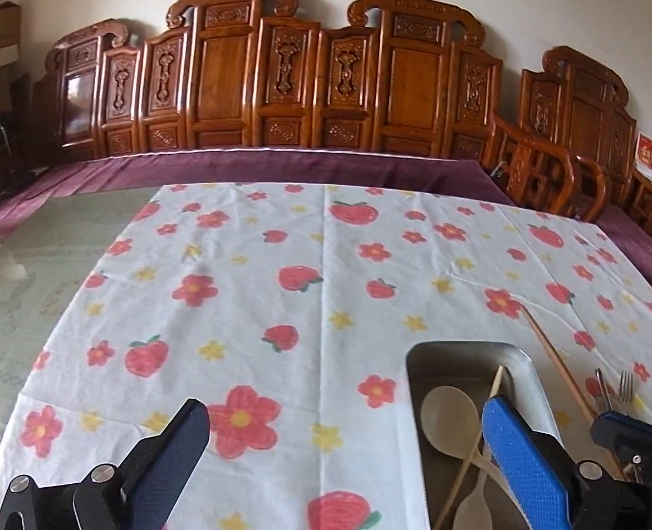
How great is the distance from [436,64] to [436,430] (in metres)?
1.266

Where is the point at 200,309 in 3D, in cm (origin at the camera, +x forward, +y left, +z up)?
(36.5, 14.2, -4.7)

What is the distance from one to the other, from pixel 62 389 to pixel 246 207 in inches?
15.71

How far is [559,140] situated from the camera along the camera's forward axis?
113.7 cm

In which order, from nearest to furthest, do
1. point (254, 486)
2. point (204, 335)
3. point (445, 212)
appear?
1. point (254, 486)
2. point (204, 335)
3. point (445, 212)

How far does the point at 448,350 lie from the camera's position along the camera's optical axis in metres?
0.273

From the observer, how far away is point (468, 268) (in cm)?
45.5

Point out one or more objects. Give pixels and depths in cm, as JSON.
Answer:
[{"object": "tray", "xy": [465, 354], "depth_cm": 27.6}, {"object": "white tablecloth", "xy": [291, 259], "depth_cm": 44.8}, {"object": "bench", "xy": [291, 64], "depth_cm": 110.3}]

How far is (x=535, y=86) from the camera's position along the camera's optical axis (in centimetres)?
107.2

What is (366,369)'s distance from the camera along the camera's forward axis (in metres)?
0.311

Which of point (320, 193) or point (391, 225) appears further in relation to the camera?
point (320, 193)

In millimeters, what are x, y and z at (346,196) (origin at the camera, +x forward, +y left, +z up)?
(612, -36, 124)

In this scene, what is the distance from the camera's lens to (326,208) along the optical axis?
56.9 centimetres

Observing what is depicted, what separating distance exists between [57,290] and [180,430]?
1.466ft

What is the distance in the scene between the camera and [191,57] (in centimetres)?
107.7

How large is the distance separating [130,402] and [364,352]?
23.4cm

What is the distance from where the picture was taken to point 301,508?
0.202 m

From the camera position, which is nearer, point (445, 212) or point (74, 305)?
point (74, 305)
